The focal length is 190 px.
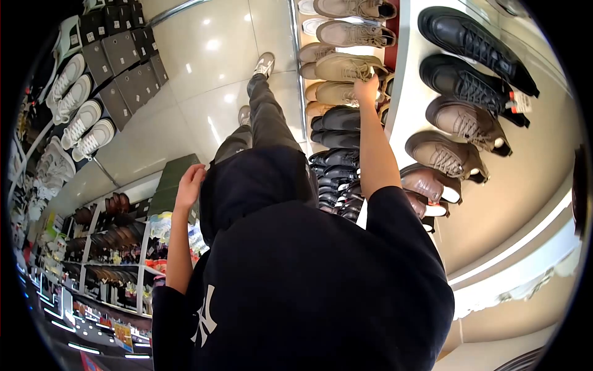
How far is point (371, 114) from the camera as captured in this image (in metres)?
0.42

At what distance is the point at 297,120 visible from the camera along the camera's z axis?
1313mm

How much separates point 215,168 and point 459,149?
2.390ft

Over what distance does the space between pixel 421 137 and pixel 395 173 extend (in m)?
0.18

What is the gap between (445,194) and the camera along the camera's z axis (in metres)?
0.47

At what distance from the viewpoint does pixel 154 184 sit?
45.78 inches

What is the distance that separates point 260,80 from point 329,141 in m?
0.50

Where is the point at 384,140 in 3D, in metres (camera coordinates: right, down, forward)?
(0.197, -0.117, 0.387)

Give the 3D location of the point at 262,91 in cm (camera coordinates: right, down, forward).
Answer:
(-18.0, -50.8, 84.7)

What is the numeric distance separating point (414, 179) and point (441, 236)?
507 millimetres

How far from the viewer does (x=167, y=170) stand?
4.078ft

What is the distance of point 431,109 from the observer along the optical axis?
1.109 feet

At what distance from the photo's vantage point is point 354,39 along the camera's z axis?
17.63 inches

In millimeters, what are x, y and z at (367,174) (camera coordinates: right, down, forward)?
(132, -34, 346)

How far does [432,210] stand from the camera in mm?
532

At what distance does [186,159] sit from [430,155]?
1505 millimetres

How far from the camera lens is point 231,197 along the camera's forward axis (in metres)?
0.42

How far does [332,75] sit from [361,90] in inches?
7.52
